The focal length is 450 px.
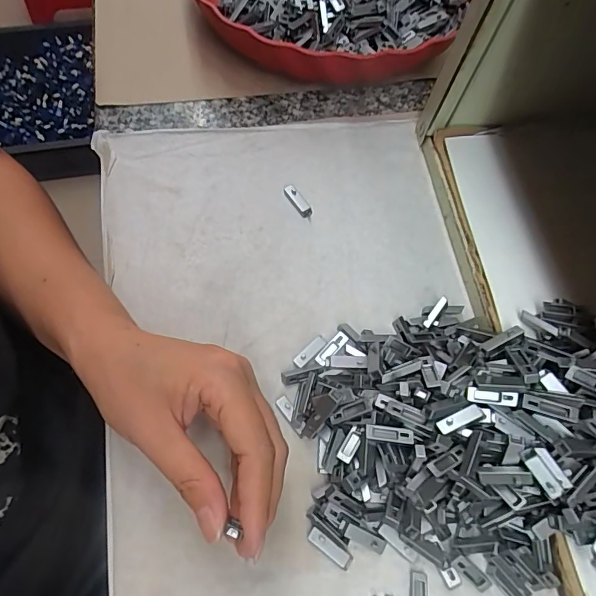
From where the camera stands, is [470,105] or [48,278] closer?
[48,278]

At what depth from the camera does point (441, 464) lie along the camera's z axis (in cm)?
22.4

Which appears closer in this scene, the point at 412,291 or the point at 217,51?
the point at 412,291

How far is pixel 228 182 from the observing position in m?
0.314

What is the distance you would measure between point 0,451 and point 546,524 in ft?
0.933

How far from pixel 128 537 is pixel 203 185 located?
221 millimetres

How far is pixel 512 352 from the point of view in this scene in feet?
0.806

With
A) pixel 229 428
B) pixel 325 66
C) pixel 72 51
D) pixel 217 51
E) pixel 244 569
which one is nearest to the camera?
pixel 229 428

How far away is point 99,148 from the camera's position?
31.2 centimetres

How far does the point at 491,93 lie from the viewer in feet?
0.946

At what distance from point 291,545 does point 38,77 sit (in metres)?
1.274

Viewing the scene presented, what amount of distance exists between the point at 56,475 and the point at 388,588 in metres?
0.210

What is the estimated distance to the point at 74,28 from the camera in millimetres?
1193

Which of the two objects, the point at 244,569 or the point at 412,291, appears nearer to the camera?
the point at 244,569

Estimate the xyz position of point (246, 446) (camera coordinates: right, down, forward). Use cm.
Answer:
(-2.1, 6.0, 17.8)

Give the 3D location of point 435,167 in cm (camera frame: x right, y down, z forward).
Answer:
(9.6, -9.1, 32.0)

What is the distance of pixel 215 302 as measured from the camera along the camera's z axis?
0.277 m

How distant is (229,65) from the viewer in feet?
1.155

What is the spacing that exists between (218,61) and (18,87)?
1058mm

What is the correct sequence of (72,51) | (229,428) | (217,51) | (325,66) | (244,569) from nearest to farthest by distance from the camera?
(229,428) → (244,569) → (325,66) → (217,51) → (72,51)

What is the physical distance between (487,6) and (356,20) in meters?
0.128

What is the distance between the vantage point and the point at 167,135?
12.55 inches

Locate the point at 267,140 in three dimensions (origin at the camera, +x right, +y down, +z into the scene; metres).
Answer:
(-0.023, -0.114, 0.324)
